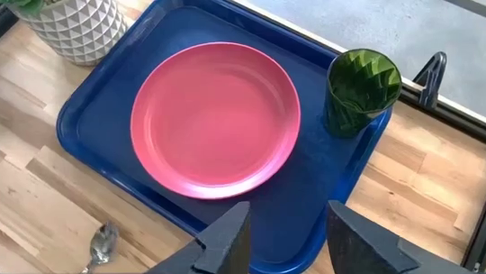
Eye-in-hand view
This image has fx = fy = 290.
If the goal is to get the green cup farther from the photo's vertical midline, should I tap its right or left side? left
To back away from the green cup, should the gripper move toward the left or right side of the image? left
